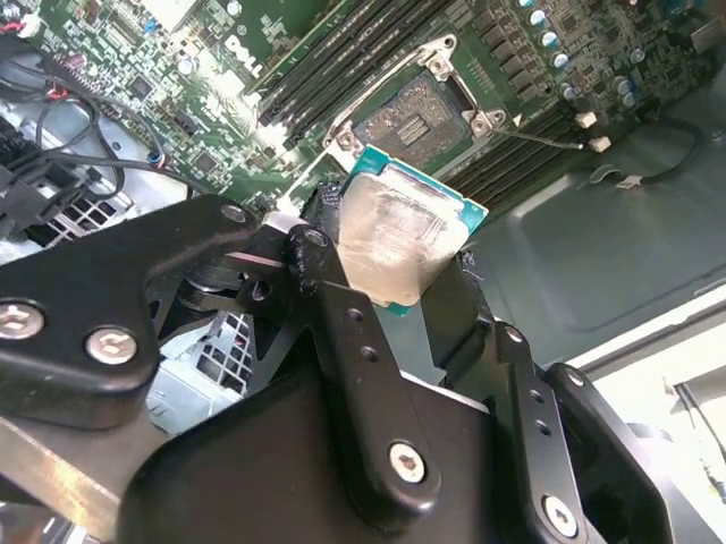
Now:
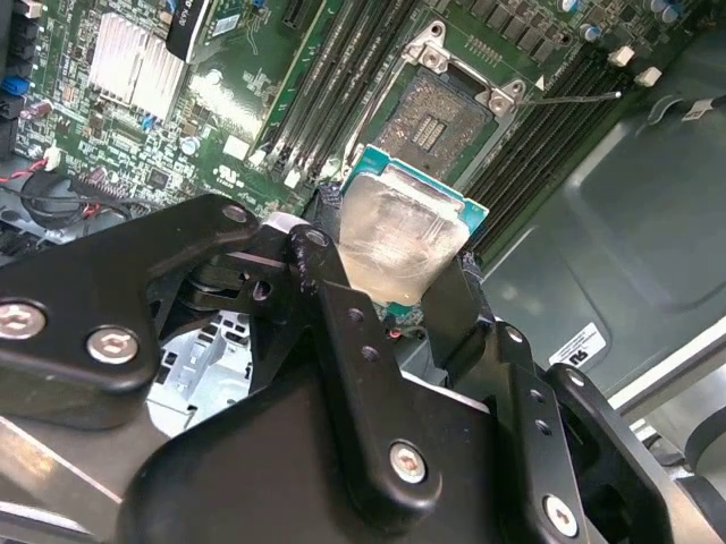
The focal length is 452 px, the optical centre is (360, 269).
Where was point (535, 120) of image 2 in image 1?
[504, 150]
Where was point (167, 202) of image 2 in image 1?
[142, 114]
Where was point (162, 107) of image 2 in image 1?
[171, 18]
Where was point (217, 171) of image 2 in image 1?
[204, 100]
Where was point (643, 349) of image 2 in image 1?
[544, 357]
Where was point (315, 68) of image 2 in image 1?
[332, 36]
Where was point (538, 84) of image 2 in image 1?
[515, 120]
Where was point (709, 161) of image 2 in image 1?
[628, 224]
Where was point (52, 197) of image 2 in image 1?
[15, 67]
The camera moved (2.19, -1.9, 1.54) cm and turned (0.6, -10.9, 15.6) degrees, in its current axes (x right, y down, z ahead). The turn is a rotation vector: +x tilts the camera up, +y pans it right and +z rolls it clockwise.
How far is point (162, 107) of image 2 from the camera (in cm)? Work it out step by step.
Same point in image 1: (171, 18)
Lens distortion: small
With the camera's turn undone = (171, 18) rotated by (-0.6, 10.9, -15.6) degrees = (211, 86)
Parallax in x = 211 − 162 = 49 px
Pixels from centre = 211 − 360 = -149 px
Depth = (focal length × move right − pixels from centre × move ahead) ÷ parallax = (452 × 2.19 − (-149) × 1.54) ÷ 49 = (989.88 − (-229.46)) ÷ 49 = 1219.34 ÷ 49 = 24.9 cm
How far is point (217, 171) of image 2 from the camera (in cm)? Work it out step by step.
Same point in image 1: (204, 100)
Lens distortion: small
With the camera's turn undone = (204, 100) rotated by (-0.6, 10.9, -15.6) degrees = (259, 148)
Parallax in x = 259 − 217 = 42 px
Pixels from centre = 259 − 360 = -101 px
Depth = (focal length × move right − pixels from centre × move ahead) ÷ parallax = (452 × 2.19 − (-101) × 1.54) ÷ 42 = (989.88 − (-155.54)) ÷ 42 = 1145.42 ÷ 42 = 27.3 cm
